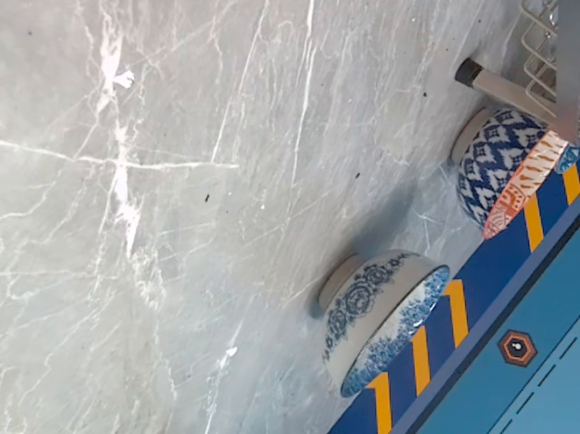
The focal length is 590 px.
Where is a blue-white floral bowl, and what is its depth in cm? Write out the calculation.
Location: (378, 296)
Edges: (331, 377), (405, 252)
Apparent size = √((405 - 331)² + (377 - 252)²) = 145 px
True size ≈ 9.7 cm
Depth = focal length × true size / apparent size = 590 × 9.7 / 145 = 39.5 cm
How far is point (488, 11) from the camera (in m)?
0.375
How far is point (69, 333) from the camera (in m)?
0.256
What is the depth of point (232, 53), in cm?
22.8
